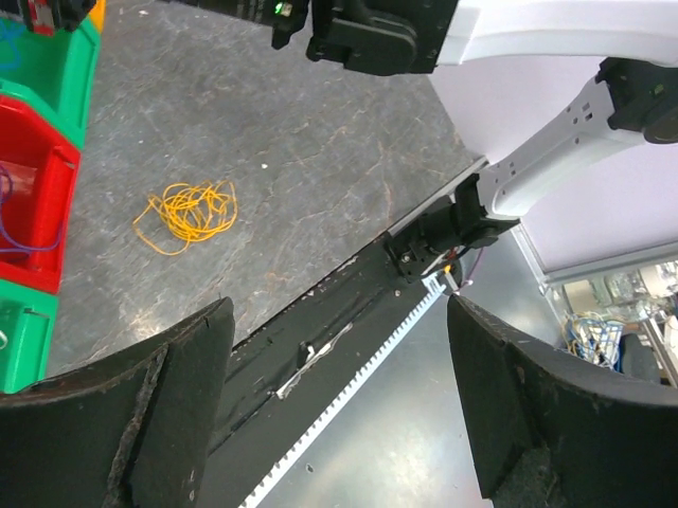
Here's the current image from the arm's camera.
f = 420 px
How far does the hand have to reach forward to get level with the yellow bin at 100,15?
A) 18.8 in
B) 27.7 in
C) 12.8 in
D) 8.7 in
C) 12.8 in
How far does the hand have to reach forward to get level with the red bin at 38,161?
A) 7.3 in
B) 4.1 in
A) 7.3 in
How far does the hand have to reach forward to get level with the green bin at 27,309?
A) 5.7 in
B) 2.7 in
B) 2.7 in
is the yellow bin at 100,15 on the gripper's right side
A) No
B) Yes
A) No
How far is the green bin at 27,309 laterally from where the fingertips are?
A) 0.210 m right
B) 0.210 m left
B) 0.210 m left
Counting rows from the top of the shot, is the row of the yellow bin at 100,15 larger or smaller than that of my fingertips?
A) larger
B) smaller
B) smaller
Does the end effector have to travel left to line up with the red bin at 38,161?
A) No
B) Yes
B) Yes
